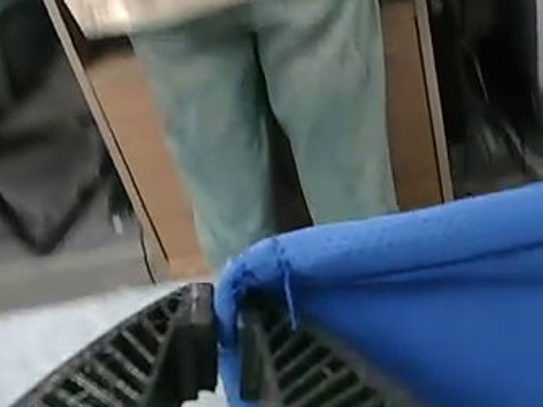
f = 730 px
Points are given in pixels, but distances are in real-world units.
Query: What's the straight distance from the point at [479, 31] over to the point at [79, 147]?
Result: About 1.15 metres.
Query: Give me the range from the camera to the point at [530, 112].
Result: About 1.76 metres.
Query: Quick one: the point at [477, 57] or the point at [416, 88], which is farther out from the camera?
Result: The point at [477, 57].
